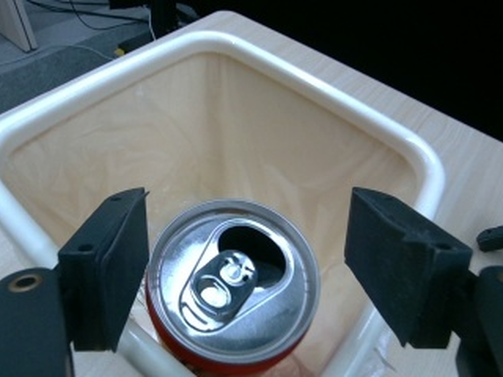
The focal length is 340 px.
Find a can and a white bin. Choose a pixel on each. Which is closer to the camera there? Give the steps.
Can: pixel (233, 278), depth: about 10.8 cm
White bin: pixel (198, 121), depth: about 23.8 cm
Compare the depths: 10.8 < 23.8
Closer to the camera: can
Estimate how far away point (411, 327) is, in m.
0.073
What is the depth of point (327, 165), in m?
0.209
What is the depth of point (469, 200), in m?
0.346
